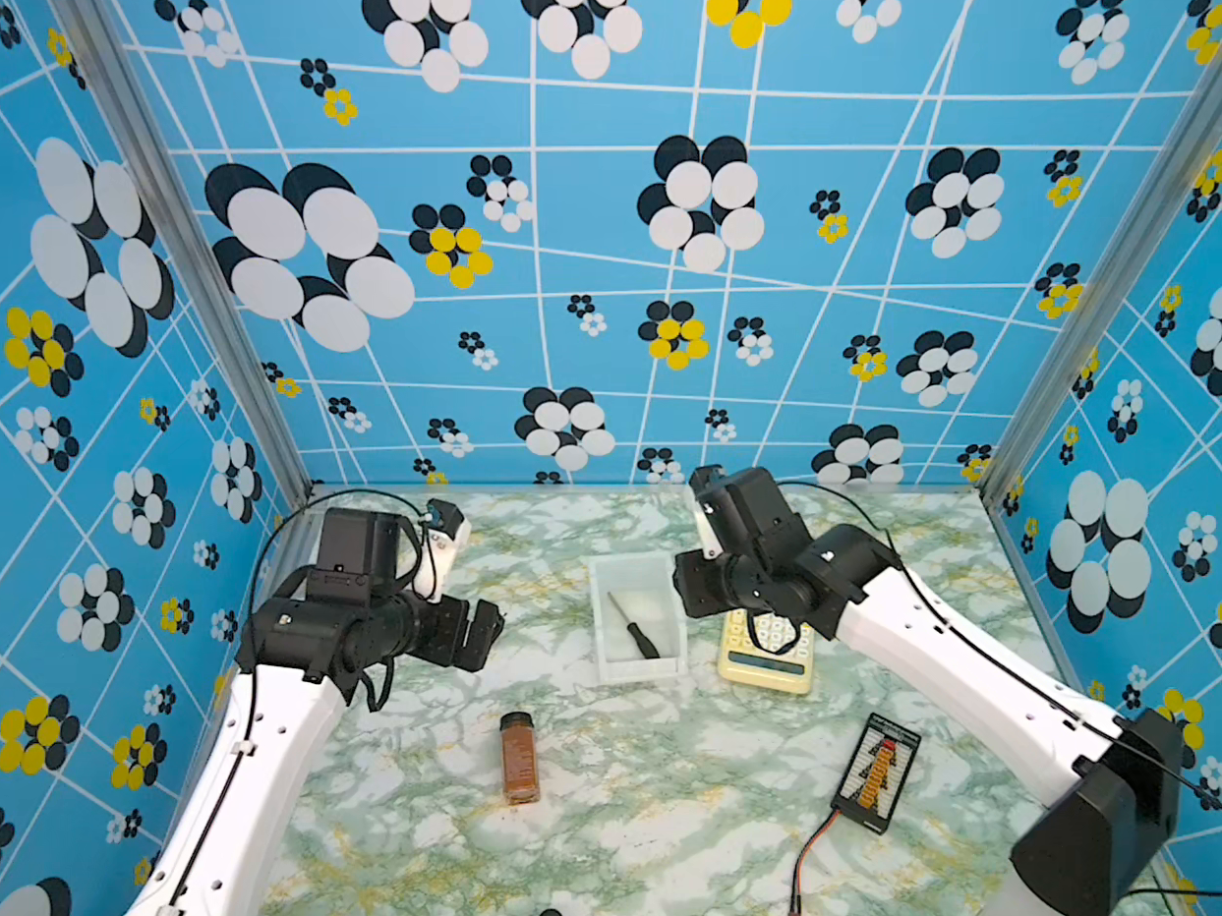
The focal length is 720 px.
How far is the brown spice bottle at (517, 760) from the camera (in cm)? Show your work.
True size ≈ 11.8 cm
Edge pixels: (517, 711), (517, 808)
Size in the image = 808 - 711 = 97 px
Depth = focal length * true size / size in the image = 720 * 11.8 / 97 = 87.6 cm
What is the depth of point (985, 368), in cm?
107.7
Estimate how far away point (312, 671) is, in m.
0.484
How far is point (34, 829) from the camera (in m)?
0.701
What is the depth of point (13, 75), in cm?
67.5
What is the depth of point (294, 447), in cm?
119.9
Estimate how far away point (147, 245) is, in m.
0.865
